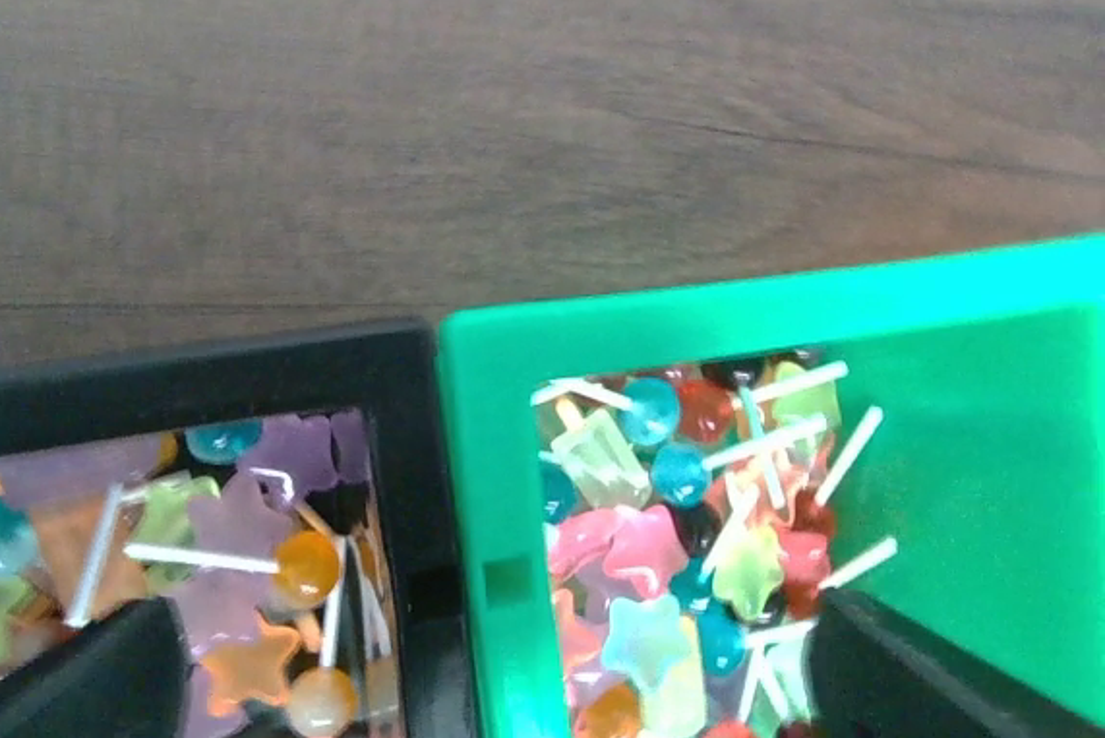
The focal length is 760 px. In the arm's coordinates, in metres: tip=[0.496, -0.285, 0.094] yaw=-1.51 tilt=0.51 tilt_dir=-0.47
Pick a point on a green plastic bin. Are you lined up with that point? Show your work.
Green plastic bin: at (978, 347)
Where the gripper would land: (495, 635)
Error right in the image ≈ 0.105 m
Error up in the image ≈ 0.037 m
Image right, in the arm's axes = (cos(yaw), sin(yaw)) = (cos(-1.51), sin(-1.51)) = (0.061, -0.998)
Image up, in the arm's axes = (-sin(yaw), cos(yaw)) = (0.998, 0.061)
Move = error right × image right + error up × image up = 0.105 × (0.061, -0.998) + 0.037 × (0.998, 0.061) = (0.043, -0.103) m
Goal = tip + move = (0.496, -0.285) + (0.043, -0.103) = (0.539, -0.388) m
Distance to move = √(0.043² + (-0.103)²) = 0.112 m
Lined up (within 0.02 m)? 0.112 ≥ 0.02, so no
